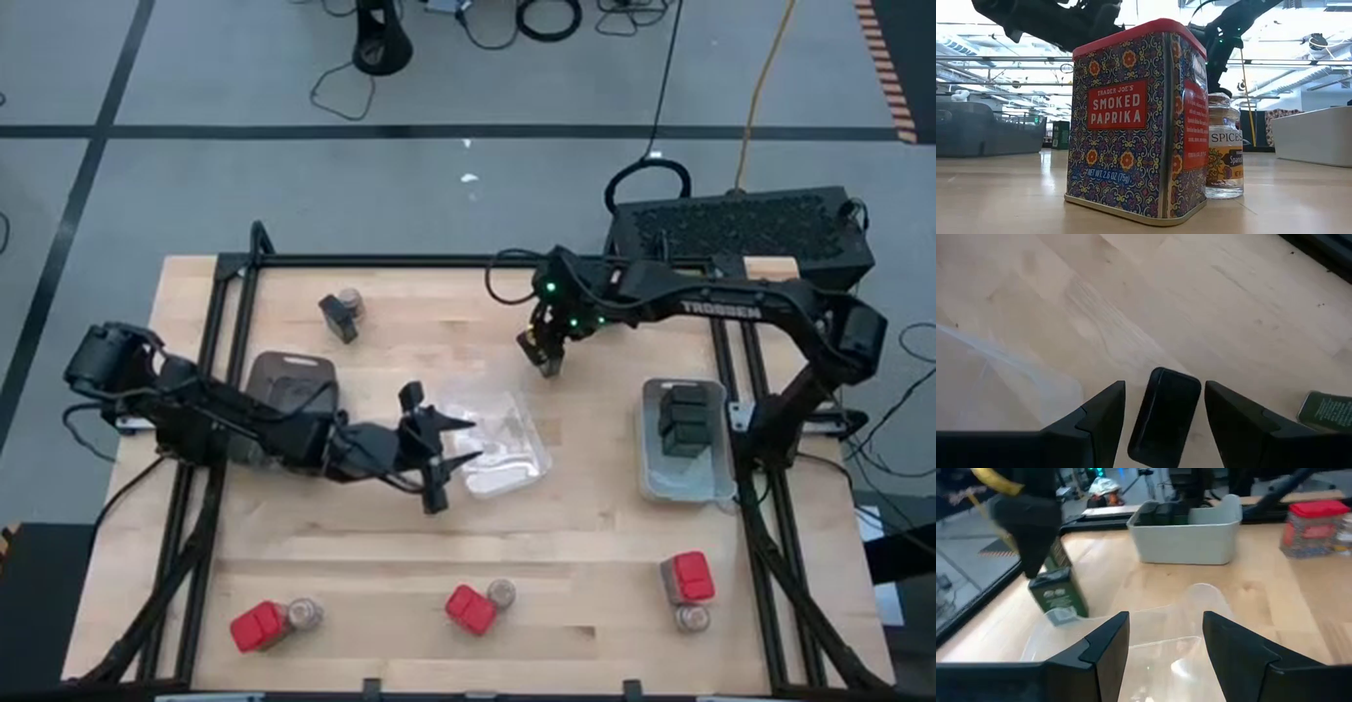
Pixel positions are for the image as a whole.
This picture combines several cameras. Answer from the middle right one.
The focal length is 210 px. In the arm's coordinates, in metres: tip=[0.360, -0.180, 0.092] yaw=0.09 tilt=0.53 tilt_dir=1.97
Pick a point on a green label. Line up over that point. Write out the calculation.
Green label: at (1325, 409)
Where the gripper would land: (1173, 384)
Offset right in the picture ≈ 0.113 m
Offset up in the picture ≈ -0.017 m
Picture right, in the arm's axes = (cos(yaw), sin(yaw)) = (cos(0.09), sin(0.09)) = (0.996, 0.090)
Picture up, in the arm's axes = (-sin(yaw), cos(yaw)) = (-0.090, 0.996)
Move = offset right × picture right + offset up × picture up = 0.113 × (0.996, 0.090) + (-0.017) × (-0.090, 0.996) = (0.114, -0.007) m
New position = tip + move = (0.360, -0.180) + (0.114, -0.007) = (0.474, -0.187) m
Length of the move = √(0.114² + (-0.007)²) = 0.114 m
Lined up before the move (within 0.02 m)? 0.114 ≥ 0.02, so no
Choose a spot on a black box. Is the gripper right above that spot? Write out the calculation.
Black box: at (1163, 416)
Where the gripper would land: (1173, 384)
Offset right in the picture ≈ -0.003 m
Offset up in the picture ≈ -0.017 m
Picture right, in the arm's axes = (cos(yaw), sin(yaw)) = (cos(0.09), sin(0.09)) = (0.996, 0.090)
Picture up, in the arm's axes = (-sin(yaw), cos(yaw)) = (-0.090, 0.996)
Move = offset right × picture right + offset up × picture up = -0.003 × (0.996, 0.090) + (-0.017) × (-0.090, 0.996) = (-0.001, -0.017) m
New position = tip + move = (0.360, -0.180) + (-0.001, -0.017) = (0.359, -0.197) m
Length of the move = √((-0.001)² + (-0.017)²) = 0.017 m
Lined up (within 0.02 m)? 0.017 < 0.02, so yes
